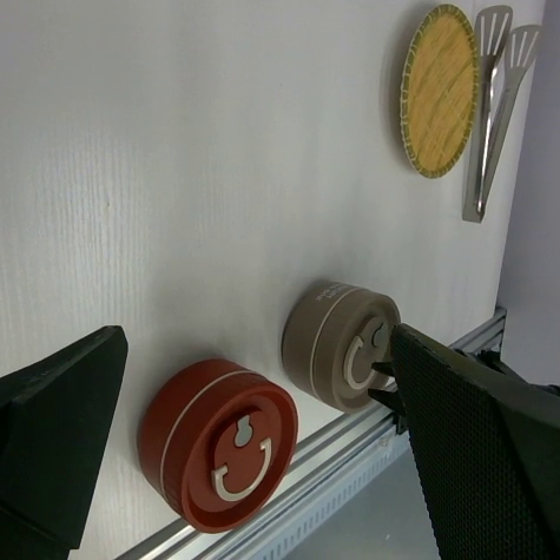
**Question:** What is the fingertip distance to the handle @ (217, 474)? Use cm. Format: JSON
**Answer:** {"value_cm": 21}

